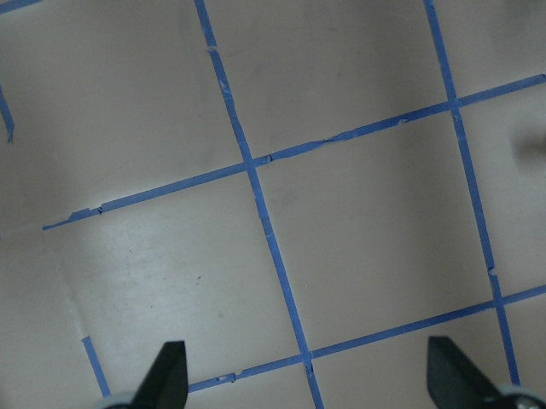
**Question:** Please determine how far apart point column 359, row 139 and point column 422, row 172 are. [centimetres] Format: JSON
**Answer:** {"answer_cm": 8.2}

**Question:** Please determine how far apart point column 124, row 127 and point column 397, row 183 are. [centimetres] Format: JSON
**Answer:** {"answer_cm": 31.3}

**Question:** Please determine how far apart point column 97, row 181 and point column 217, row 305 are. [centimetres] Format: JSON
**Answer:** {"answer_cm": 19.8}

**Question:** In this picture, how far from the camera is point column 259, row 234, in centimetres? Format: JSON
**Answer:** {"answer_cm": 45.9}

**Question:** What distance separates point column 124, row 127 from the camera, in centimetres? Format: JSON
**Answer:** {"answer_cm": 44.0}

